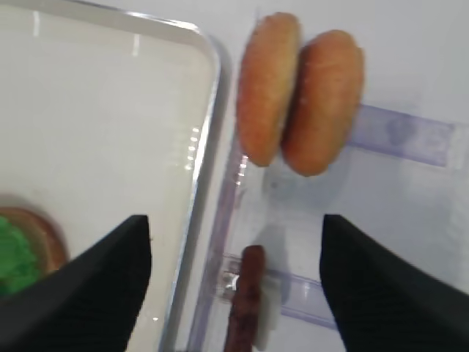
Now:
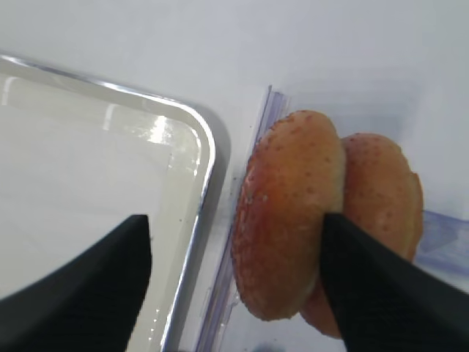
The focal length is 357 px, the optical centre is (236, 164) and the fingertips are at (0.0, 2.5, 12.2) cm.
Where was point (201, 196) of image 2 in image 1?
[210, 106]
